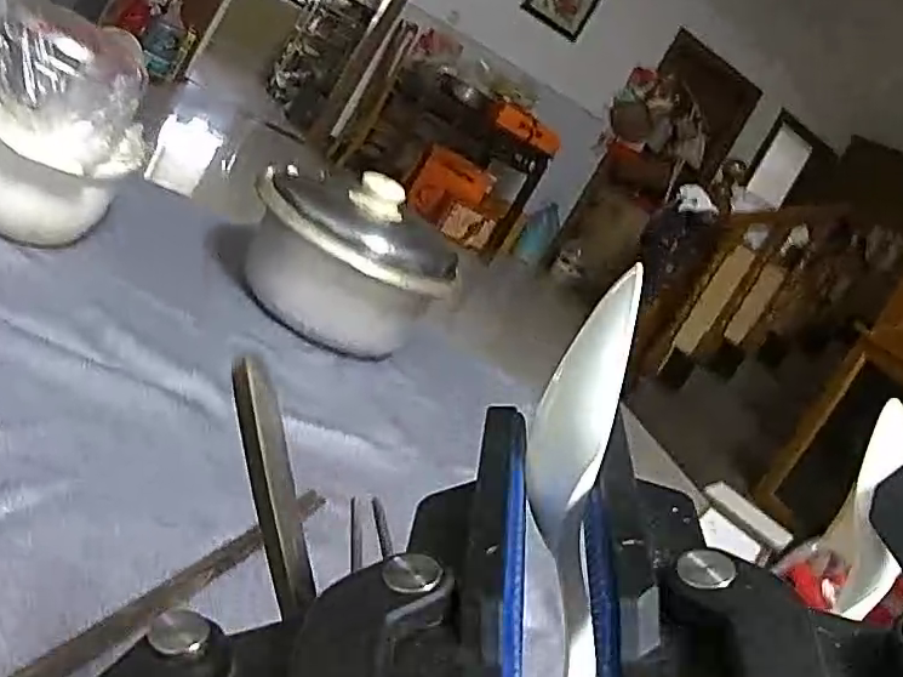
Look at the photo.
1. Width of the lidded metal pot at pixel 348,265 greater than 40 cm? Answer yes or no.
no
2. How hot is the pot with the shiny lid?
I can't tell its temperature from the photo.
3. At what distance from the camera does the lidded metal pot at pixel 348,265 appear? Answer in a sentence.
Its depth is about 59.9 cm.
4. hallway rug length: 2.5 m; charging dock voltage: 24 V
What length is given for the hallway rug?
The hallway rug is listed as 2.5 m long.
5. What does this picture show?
It shows a robot gripper holding a white spoon near a cloth-covered table with a lidded pot on it, in a cluttered room.
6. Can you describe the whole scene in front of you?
My black gripper with blue-lined jaws is holding a white spoon upright over a table with a greyish-blue cloth. A pale pot with a shiny lid stands on the cloth, with another pale container at the left edge. Behind the table is a cluttered room with shelves, orange items and a wooden railing.
